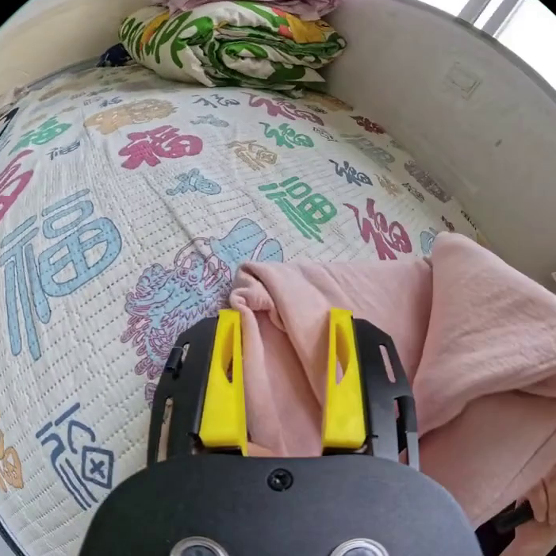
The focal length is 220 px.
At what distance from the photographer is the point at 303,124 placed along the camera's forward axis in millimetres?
759

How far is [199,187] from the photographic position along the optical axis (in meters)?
0.41

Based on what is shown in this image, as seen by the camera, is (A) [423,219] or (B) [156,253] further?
(A) [423,219]

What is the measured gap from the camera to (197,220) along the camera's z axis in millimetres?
368

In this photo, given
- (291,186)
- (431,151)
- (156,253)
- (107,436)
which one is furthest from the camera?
(431,151)

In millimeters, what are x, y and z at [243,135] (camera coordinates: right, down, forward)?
(-102, -418, 580)

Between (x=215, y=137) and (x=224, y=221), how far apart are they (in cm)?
32.9

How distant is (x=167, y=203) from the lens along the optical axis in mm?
369

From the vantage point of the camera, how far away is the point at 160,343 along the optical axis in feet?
0.82

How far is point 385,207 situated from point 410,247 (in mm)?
148

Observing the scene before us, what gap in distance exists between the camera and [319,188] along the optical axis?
1.767 ft

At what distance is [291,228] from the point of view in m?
0.43

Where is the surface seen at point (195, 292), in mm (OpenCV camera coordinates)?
(-116, 18, 302)

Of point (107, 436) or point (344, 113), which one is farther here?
point (344, 113)

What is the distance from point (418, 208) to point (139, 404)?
3.011 feet

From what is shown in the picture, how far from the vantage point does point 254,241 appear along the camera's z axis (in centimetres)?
38.2

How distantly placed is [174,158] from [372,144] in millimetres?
866

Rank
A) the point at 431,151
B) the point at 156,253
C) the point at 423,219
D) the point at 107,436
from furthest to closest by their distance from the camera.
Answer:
the point at 431,151 → the point at 423,219 → the point at 156,253 → the point at 107,436

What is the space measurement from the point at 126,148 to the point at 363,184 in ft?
2.18

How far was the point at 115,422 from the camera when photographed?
18.2 centimetres

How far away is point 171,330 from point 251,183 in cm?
34.7

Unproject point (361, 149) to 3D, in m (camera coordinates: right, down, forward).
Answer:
(0.333, -0.534, 0.802)

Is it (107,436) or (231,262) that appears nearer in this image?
(107,436)
